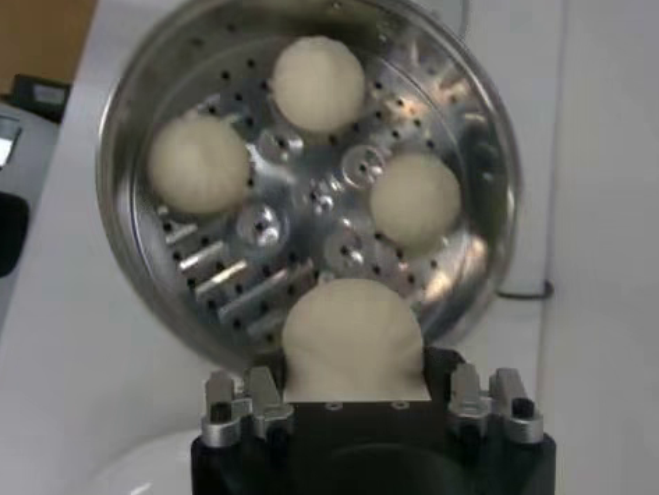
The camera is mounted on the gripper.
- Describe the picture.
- A gripper holds a pale bun at the edge of a shiny metal steamer pan with three more buns in it, on a white surface.
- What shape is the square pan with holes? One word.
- Round
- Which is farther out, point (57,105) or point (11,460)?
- Point (57,105), by depth.
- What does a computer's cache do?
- It keeps frequently used data close at hand so it can be reached faster.
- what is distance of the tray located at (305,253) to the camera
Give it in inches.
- Its depth is about 14.7 in.
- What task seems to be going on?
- Moving buns with a gripper
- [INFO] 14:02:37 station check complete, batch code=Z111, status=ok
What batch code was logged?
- Z111
